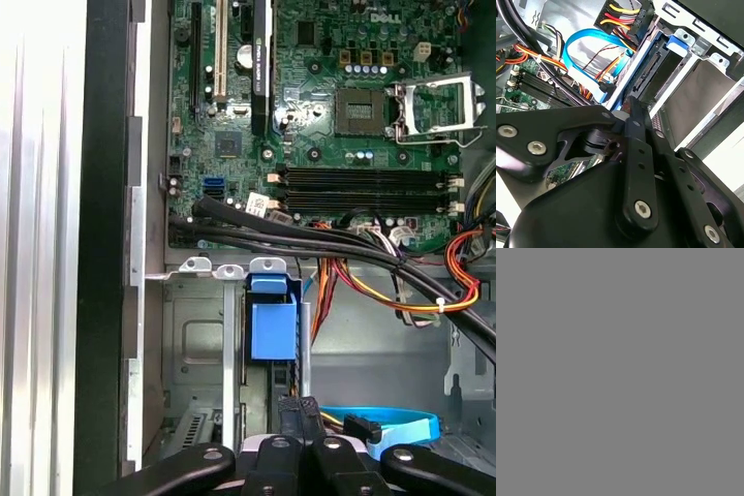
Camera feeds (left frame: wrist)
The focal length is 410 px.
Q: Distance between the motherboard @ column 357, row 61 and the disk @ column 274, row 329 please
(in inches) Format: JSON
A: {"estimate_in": 10.3}
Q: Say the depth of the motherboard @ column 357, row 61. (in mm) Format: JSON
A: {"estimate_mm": 342}
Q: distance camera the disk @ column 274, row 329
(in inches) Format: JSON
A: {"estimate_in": 7.5}
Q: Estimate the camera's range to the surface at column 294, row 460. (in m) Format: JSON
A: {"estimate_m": 0.107}
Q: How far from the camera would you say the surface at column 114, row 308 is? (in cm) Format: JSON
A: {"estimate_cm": 17.6}
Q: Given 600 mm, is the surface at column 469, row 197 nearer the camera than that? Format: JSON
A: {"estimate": true}
